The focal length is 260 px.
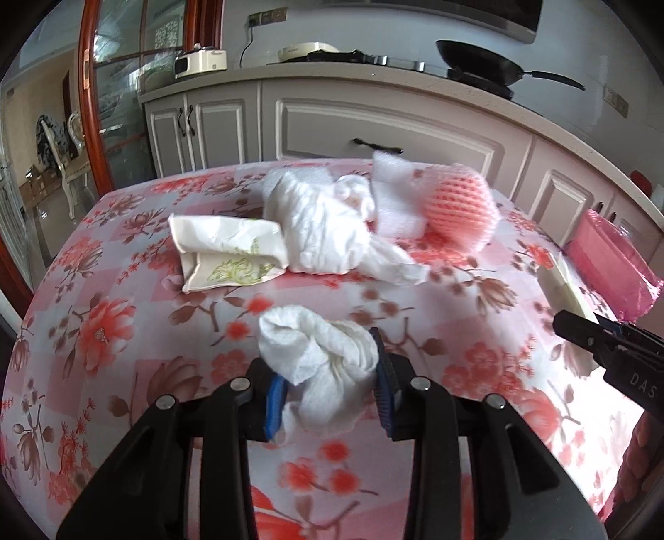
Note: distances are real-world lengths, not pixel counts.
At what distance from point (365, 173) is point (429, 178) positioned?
165 mm

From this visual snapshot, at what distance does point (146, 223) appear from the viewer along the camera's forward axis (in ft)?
0.872

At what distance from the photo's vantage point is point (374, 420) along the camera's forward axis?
0.432ft

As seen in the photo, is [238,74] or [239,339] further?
[238,74]

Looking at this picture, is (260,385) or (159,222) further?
(159,222)

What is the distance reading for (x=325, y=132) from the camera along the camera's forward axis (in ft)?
2.019

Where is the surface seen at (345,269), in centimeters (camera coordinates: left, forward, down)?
(-1.2, 20.3, -0.3)

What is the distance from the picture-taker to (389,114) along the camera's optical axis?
518 millimetres

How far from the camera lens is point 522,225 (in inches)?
13.20

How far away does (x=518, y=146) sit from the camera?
41.3cm

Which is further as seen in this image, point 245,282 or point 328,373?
point 245,282

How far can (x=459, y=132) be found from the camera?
0.470 metres

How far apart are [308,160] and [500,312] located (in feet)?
1.266

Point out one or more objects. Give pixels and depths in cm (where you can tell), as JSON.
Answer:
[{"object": "black frying pan", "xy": [485, 62]}, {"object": "crumpled white paper towel wad", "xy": [319, 353], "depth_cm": 8.7}, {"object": "large crumpled white paper sheet", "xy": [323, 224], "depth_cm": 18.4}, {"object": "pink foam fruit net", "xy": [460, 207]}, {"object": "white foam sheet", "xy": [394, 195], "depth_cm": 27.0}]

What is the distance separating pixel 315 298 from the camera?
0.649 feet

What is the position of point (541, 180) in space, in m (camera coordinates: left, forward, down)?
(-0.506, 0.429, -0.223)

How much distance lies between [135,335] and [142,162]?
1524mm

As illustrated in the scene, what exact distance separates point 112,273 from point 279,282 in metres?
0.190
